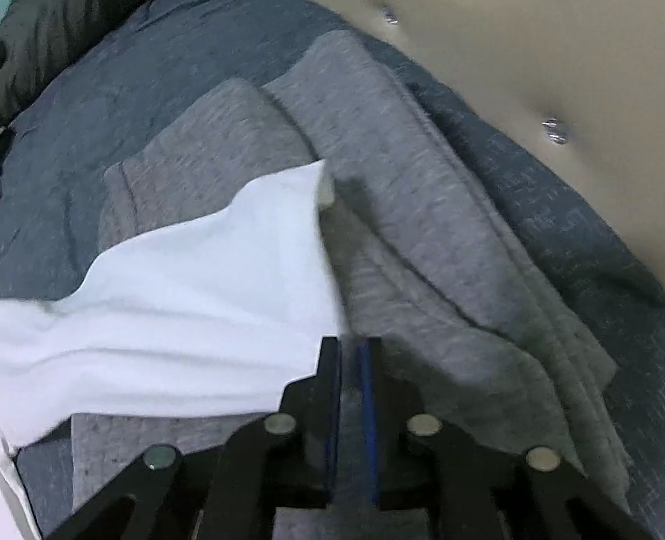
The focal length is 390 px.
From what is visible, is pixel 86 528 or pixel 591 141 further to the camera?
pixel 591 141

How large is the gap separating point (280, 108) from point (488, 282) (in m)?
0.154

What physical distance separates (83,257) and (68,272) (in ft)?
0.098

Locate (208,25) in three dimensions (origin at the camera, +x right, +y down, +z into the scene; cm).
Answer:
(-19.0, -36.0, 46.9)

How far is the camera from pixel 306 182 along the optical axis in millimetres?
155

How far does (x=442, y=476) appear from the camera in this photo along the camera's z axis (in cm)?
6.5

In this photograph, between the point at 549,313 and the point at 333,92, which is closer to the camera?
the point at 549,313

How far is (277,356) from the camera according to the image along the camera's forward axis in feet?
0.467

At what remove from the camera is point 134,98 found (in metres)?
0.461

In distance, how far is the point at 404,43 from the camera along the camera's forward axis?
0.309 meters

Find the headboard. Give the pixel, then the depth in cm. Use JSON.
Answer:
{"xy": [571, 9], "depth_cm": 13.7}

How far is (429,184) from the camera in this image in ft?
0.488

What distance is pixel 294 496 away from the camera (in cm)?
6.9

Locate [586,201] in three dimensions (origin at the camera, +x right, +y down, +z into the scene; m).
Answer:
(0.177, -0.046, 0.225)

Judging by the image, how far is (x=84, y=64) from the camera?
582 millimetres

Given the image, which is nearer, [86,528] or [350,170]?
[86,528]

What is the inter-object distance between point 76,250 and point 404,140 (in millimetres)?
405

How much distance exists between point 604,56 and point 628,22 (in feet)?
0.093
